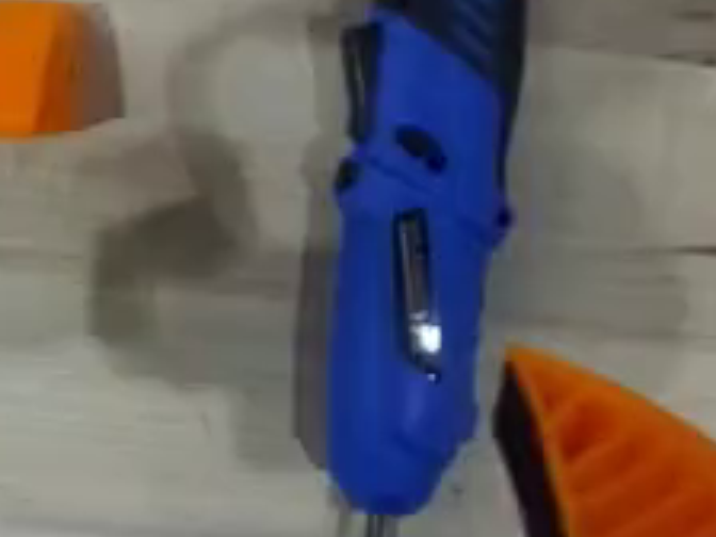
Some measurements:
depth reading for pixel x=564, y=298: 40.6 cm
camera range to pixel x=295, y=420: 40.1 cm
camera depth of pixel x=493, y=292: 40.3 cm
